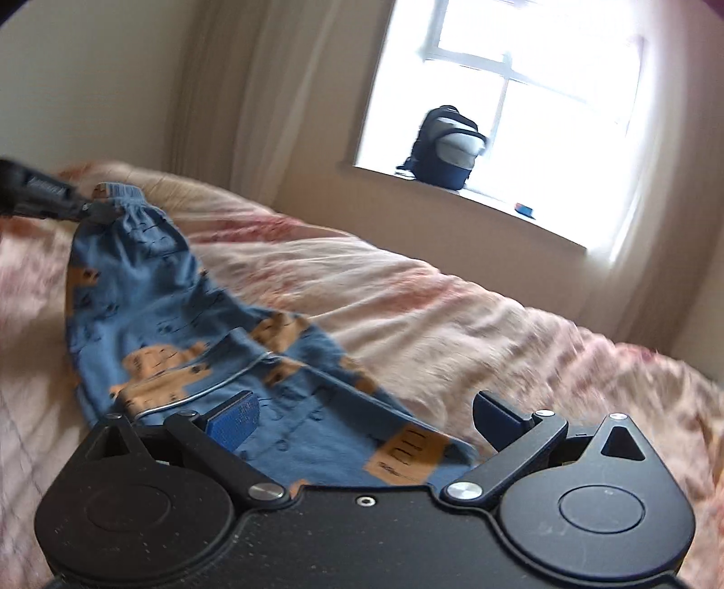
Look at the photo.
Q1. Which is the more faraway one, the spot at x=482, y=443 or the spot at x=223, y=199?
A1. the spot at x=223, y=199

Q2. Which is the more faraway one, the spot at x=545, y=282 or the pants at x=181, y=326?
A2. the spot at x=545, y=282

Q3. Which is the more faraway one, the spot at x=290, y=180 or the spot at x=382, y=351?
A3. the spot at x=290, y=180

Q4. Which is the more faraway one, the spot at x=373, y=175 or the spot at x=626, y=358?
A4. the spot at x=373, y=175

